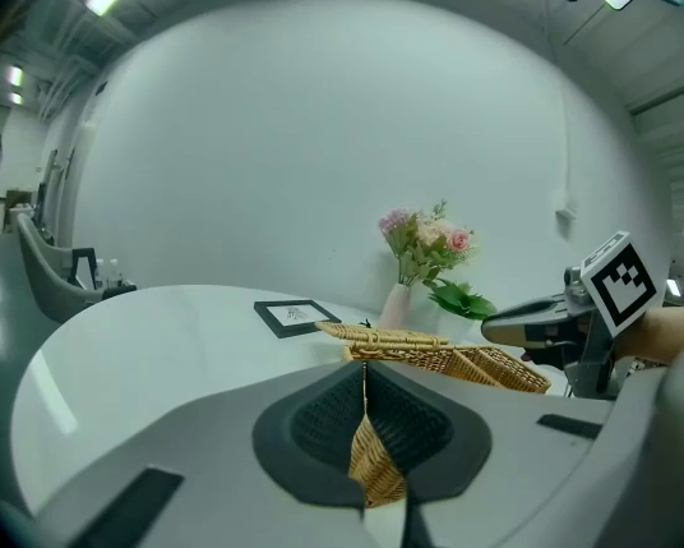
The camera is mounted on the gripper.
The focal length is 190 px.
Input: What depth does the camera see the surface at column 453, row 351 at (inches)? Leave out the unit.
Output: 9.8
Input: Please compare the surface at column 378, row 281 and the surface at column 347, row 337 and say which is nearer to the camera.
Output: surface at column 347, row 337
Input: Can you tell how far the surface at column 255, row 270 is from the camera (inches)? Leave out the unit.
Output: 24.6
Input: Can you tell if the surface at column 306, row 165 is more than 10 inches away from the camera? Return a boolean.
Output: true
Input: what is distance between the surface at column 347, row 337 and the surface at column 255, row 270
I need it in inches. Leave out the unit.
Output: 20.5
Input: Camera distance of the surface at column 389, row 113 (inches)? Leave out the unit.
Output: 19.5
